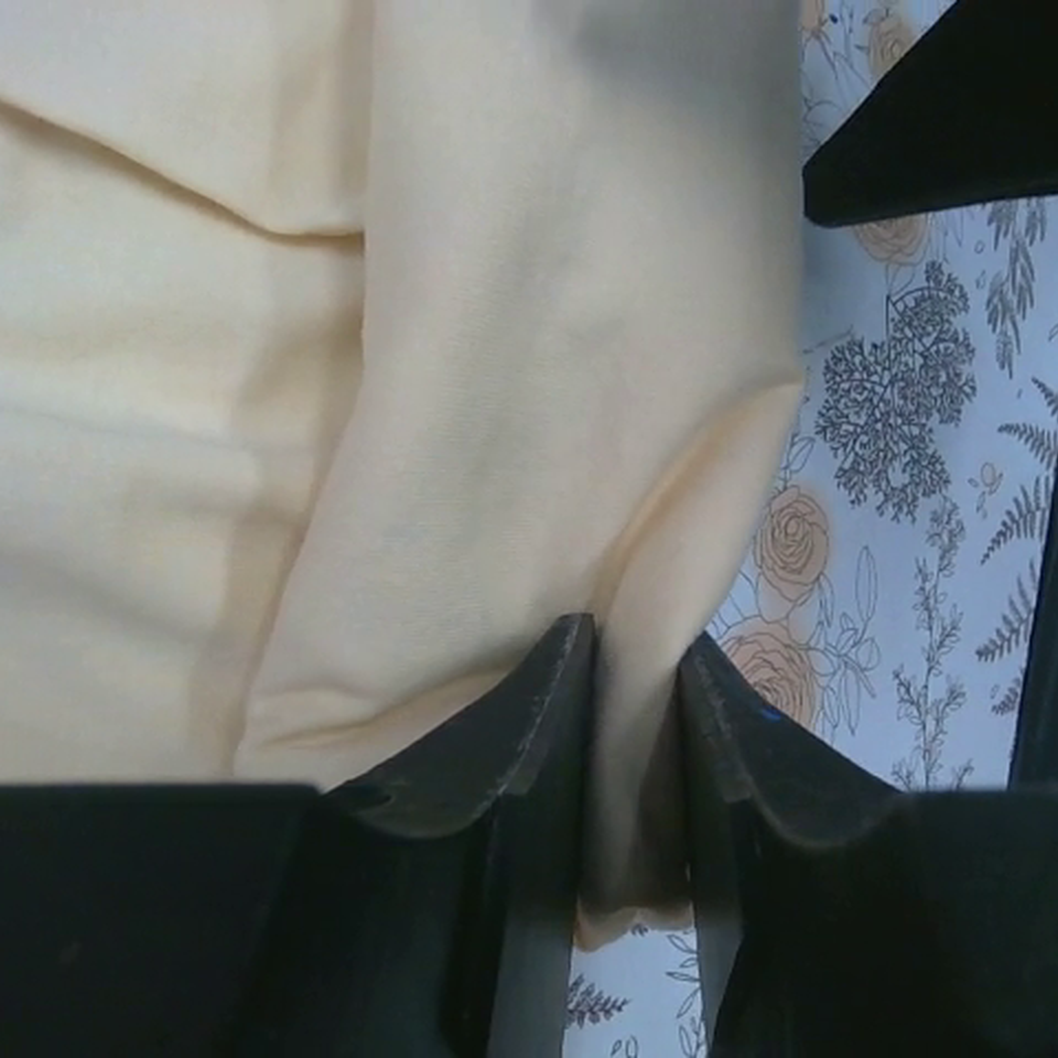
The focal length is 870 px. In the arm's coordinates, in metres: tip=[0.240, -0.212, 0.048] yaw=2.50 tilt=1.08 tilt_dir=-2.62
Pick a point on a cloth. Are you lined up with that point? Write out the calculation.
Cloth: pixel (375, 320)
Where the gripper would land, going straight down: (544, 634)
Error right in the image: about -0.046 m
Error up in the image: about 0.048 m
Image right, in the arm's axes = (cos(yaw), sin(yaw)) = (cos(2.50), sin(2.50)) = (-0.801, 0.598)
Image up, in the arm's axes = (-sin(yaw), cos(yaw)) = (-0.598, -0.801)
Move = error right * image right + error up * image up = -0.046 * (-0.801, 0.598) + 0.048 * (-0.598, -0.801) = (0.008, -0.066) m
Goal = tip + move = (0.240, -0.212) + (0.008, -0.066) = (0.248, -0.278) m
Length of the move = sqrt(0.008^2 + (-0.066)^2) = 0.066 m
Lined up (within 0.02 m)? 0.066 >= 0.02, so no
